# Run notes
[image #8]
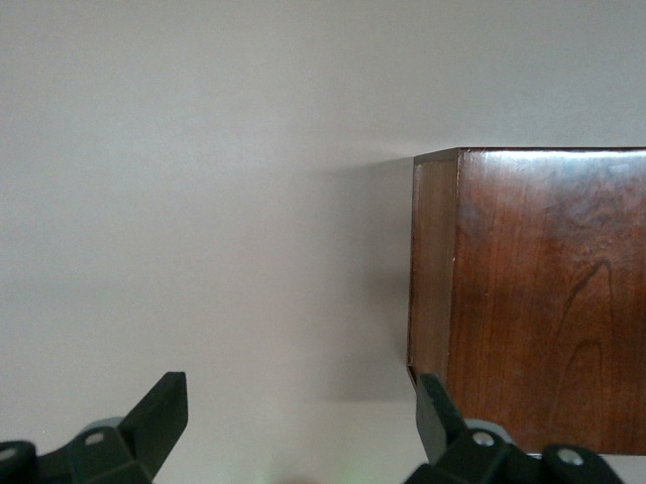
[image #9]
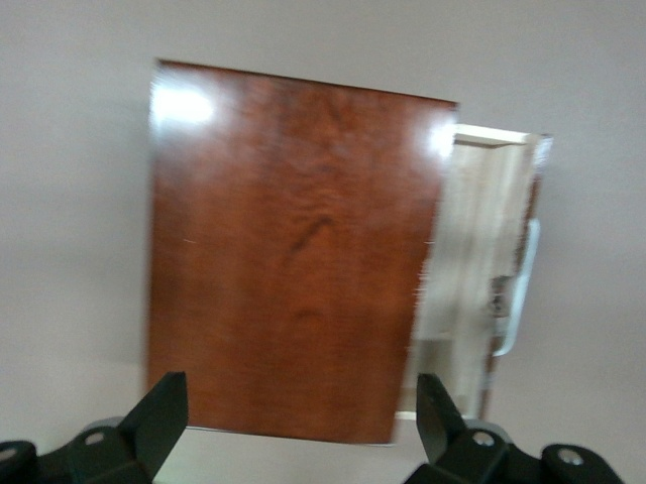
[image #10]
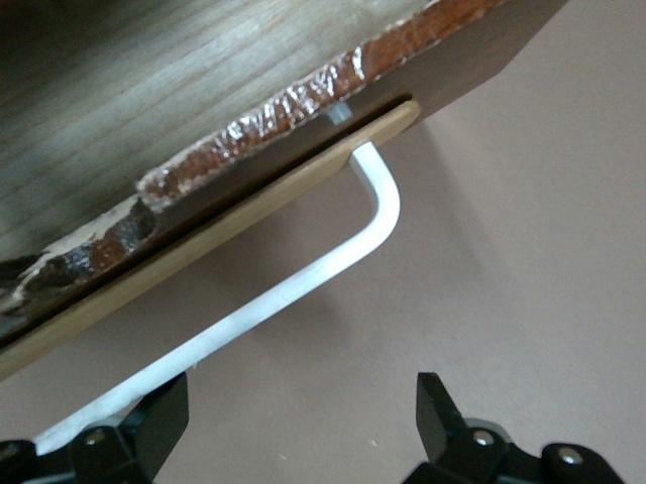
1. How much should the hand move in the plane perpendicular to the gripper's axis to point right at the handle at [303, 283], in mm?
Adjust 3 mm to the right and 53 mm up.
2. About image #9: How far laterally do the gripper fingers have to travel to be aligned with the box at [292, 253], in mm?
20 mm to the left or so.
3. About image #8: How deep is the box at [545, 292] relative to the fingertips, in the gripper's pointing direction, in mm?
Looks like 247 mm.
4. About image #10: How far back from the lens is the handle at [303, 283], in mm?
I'd estimate 127 mm.
